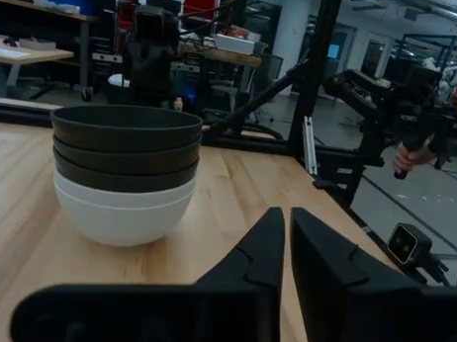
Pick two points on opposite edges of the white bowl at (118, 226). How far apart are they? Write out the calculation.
Actual size ≈ 11.1 cm
Edge pixels: (66, 213), (180, 220)
Size in pixels = sqrt((180 - 66)^2 + (220 - 213)^2) = 114 px
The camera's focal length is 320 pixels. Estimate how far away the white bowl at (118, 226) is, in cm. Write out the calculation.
Depth = focal length * actual size / size in pixels = 320 * 11.1 / 114 = 31.2 cm
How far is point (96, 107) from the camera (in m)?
0.366
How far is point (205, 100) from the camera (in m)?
3.191
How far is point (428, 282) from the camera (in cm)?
41.4
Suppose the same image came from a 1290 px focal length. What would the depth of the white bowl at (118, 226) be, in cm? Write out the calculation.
Depth = focal length * actual size / size in pixels = 1290 * 11.1 / 114 = 125.6 cm
